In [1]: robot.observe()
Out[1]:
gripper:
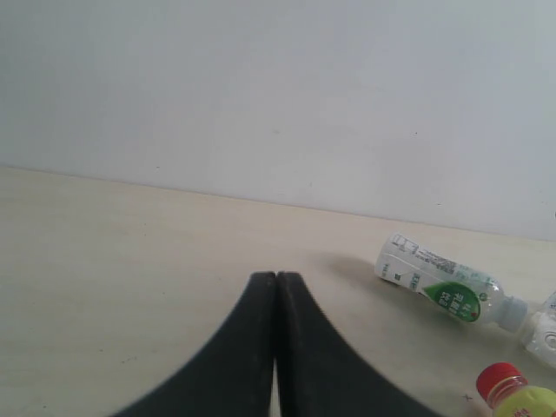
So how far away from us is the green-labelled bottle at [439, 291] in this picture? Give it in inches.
20.6
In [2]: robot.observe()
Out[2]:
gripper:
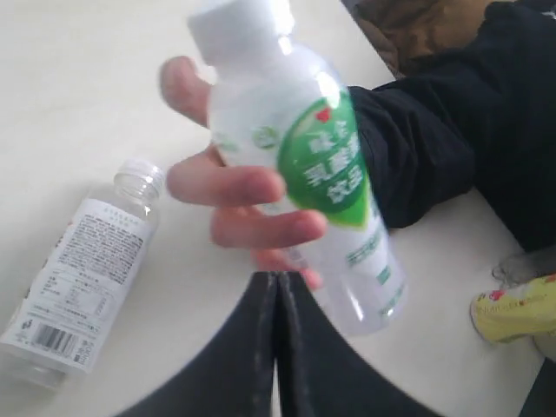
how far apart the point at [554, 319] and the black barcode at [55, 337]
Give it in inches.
18.4
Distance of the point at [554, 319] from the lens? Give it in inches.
17.7
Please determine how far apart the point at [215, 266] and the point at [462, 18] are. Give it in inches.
26.3
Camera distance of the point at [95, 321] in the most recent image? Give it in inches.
11.5
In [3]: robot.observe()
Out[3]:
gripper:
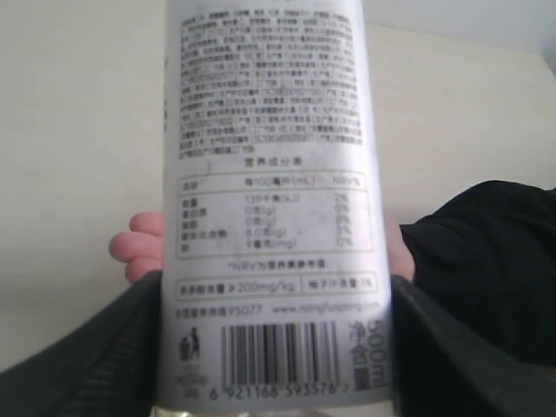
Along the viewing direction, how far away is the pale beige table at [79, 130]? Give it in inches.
14.1
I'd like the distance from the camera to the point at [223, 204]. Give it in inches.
4.1
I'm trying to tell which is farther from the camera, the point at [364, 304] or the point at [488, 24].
point at [488, 24]
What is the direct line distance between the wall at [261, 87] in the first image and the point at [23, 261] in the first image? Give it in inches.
15.0
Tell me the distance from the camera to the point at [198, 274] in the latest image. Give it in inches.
4.0
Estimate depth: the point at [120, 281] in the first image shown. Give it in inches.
17.9
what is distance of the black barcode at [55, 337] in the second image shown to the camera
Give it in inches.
10.9
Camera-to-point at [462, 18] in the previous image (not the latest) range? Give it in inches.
31.0
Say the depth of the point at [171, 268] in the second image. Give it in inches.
15.5
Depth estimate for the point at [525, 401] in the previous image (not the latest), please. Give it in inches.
20.7
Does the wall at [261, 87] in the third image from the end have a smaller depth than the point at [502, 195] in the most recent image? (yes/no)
No.
